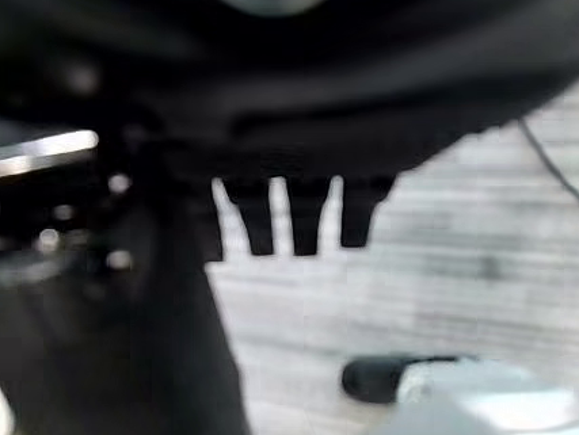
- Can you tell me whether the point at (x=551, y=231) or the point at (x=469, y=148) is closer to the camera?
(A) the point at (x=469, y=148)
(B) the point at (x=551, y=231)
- B
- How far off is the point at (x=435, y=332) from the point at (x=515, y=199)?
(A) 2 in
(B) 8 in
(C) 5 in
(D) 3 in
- B
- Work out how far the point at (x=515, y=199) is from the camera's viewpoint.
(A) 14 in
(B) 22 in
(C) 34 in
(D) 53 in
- B
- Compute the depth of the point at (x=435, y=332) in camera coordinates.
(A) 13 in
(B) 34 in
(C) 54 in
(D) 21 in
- D
